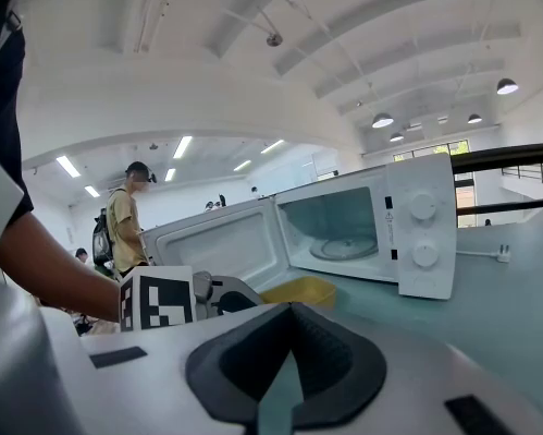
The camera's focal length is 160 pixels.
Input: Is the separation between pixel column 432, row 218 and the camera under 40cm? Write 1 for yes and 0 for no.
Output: 1
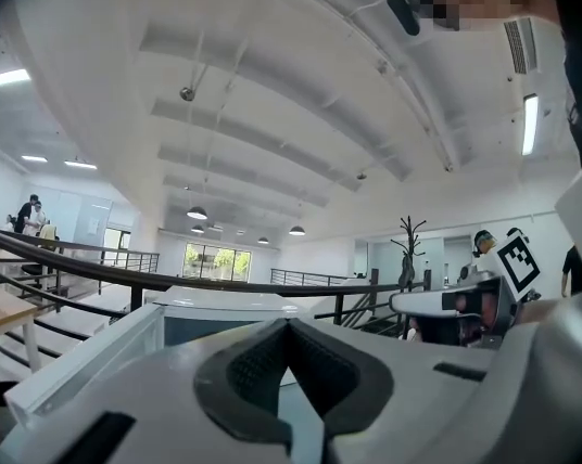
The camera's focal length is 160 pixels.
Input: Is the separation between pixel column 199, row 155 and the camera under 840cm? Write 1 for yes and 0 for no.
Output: 1
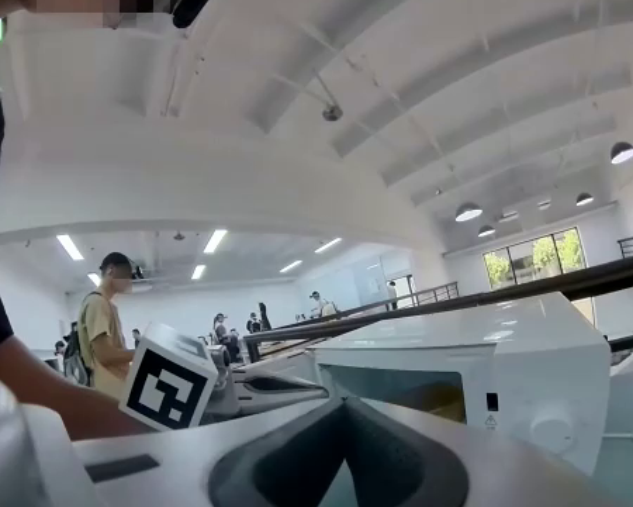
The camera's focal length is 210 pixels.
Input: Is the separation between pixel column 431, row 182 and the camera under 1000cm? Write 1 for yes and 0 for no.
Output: 1
